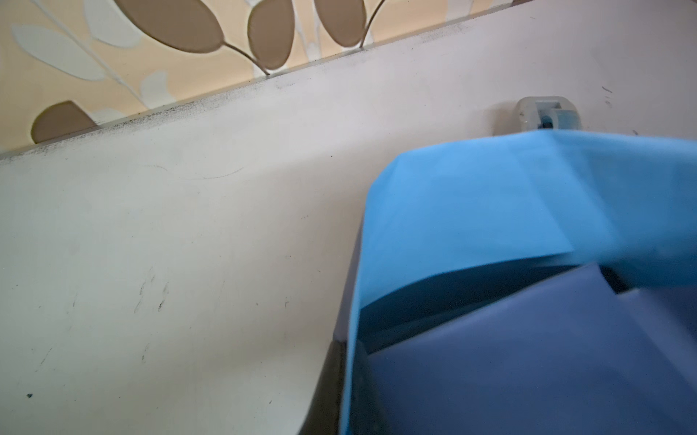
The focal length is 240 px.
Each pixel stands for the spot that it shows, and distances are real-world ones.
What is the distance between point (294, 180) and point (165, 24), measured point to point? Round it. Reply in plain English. Roughly 26cm.
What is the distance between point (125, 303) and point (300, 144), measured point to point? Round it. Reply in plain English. Roughly 25cm.
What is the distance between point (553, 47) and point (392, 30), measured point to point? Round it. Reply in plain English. Roughly 23cm.
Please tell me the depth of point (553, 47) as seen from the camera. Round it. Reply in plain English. Roughly 35cm from the viewpoint.
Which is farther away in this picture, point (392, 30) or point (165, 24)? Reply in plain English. Point (392, 30) is further.
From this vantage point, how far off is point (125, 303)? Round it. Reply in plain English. About 25cm.
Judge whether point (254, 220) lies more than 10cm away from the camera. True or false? true
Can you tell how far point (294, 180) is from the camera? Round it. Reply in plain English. Approximately 29cm.
